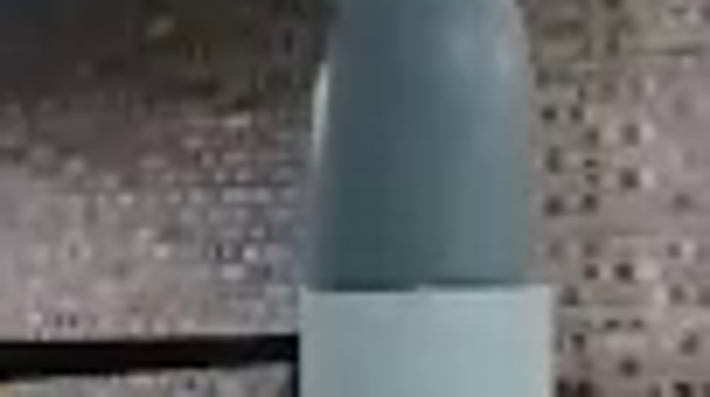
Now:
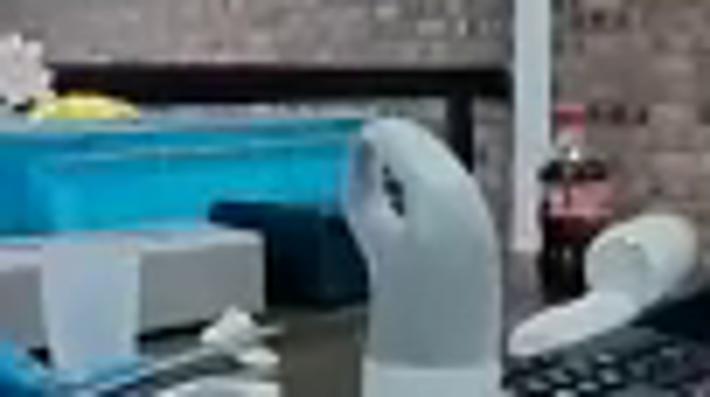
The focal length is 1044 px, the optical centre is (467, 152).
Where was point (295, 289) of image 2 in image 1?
out of view
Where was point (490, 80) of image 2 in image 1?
hidden
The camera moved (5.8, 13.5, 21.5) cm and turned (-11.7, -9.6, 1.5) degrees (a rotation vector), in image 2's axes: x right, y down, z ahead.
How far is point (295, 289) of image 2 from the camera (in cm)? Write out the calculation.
In image 1: out of view, so can't triangulate
Depth ≈ 84.3 cm
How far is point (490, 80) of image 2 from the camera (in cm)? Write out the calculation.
In image 1: hidden, so can't triangulate
Depth ≈ 264.0 cm
